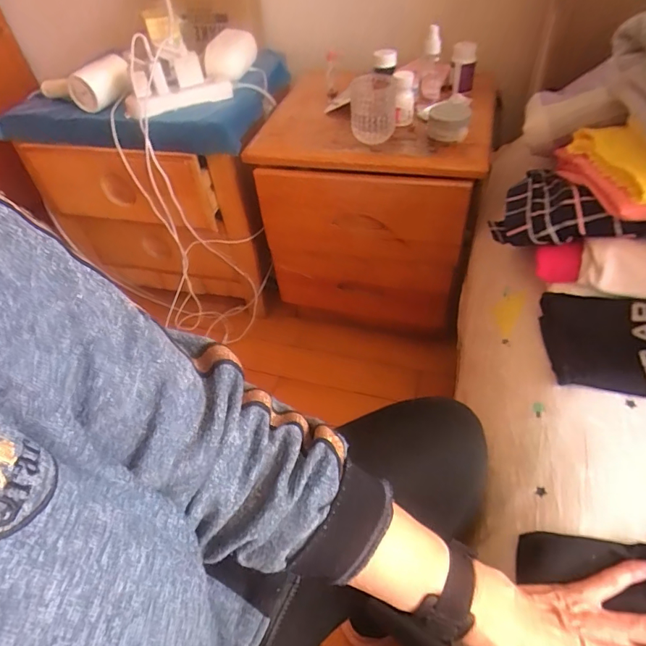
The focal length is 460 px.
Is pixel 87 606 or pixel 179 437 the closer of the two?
pixel 87 606

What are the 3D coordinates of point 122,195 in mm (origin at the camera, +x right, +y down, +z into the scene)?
(-405, -257, 927)

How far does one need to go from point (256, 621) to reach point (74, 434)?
0.232 meters

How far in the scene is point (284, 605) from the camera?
1.135ft

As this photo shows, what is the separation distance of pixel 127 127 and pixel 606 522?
35.77 inches

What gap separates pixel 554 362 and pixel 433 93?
1.949ft

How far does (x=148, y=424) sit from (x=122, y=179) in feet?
2.631

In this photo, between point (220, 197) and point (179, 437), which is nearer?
point (179, 437)

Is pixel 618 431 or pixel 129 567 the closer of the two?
pixel 129 567

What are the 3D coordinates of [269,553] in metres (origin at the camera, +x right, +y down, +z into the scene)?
(-0.034, 0.148, 0.294)

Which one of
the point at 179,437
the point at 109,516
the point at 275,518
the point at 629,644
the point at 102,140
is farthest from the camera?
the point at 102,140

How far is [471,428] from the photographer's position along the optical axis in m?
0.429

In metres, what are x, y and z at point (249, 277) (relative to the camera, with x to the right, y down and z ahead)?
(-0.167, -0.104, 1.041)

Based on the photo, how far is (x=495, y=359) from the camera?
576mm

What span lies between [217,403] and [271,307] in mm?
937

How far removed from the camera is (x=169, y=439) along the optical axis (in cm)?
23.6

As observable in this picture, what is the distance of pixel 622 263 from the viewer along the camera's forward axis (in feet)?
1.671

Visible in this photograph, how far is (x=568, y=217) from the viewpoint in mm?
540

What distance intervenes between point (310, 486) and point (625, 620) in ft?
0.873

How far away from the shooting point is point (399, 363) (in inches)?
38.87

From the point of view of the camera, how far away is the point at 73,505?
17.7 centimetres

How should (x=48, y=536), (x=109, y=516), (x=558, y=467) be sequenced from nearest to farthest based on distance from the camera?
1. (x=48, y=536)
2. (x=109, y=516)
3. (x=558, y=467)

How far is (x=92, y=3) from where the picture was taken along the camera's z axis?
0.998 m
